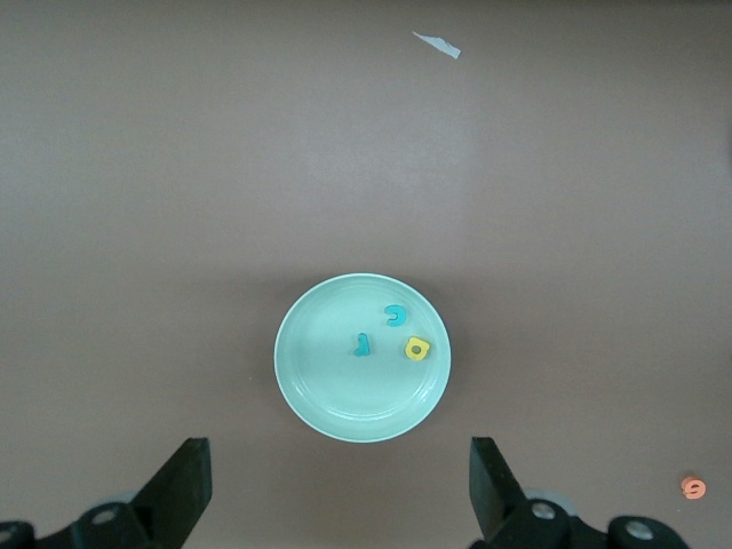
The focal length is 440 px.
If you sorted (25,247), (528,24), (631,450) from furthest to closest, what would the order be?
(631,450), (25,247), (528,24)

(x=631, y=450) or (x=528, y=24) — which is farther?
(x=631, y=450)

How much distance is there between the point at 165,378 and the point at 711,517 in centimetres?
69.7

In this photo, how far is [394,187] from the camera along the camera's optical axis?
0.49 m

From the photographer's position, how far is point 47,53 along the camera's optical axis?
0.47 meters

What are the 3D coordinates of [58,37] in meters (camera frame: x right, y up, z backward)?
(-0.329, 0.257, -0.467)

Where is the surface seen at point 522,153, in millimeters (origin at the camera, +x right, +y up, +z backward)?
(168, 139, -487)

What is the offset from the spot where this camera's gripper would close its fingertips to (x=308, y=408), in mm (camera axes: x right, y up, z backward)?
(-60, -87, -345)

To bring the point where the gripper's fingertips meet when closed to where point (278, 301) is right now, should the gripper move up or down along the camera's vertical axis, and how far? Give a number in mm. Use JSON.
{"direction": "up", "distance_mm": 37}

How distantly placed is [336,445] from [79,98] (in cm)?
48.7

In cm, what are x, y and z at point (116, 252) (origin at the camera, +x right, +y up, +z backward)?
(-28.8, 3.1, -50.1)

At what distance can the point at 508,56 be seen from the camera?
0.47m

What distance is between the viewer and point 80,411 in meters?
0.53

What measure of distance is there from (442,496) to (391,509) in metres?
0.07

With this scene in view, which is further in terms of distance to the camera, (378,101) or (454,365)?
(454,365)

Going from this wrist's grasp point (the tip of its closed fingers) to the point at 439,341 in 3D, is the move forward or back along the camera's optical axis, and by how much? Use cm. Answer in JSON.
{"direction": "forward", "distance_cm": 33.3}

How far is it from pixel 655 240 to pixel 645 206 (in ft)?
0.14

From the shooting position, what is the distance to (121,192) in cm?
49.1

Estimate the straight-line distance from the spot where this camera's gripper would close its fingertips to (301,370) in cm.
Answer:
35.6

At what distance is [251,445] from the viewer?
21.10 inches

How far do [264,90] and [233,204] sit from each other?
12.7 centimetres

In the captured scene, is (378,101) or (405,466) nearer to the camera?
(378,101)

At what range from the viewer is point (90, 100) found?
476 mm

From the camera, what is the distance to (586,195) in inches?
19.43

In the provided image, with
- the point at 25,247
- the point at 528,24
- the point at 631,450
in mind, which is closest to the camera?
the point at 528,24

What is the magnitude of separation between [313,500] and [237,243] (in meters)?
0.33

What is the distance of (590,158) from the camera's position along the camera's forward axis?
488 millimetres
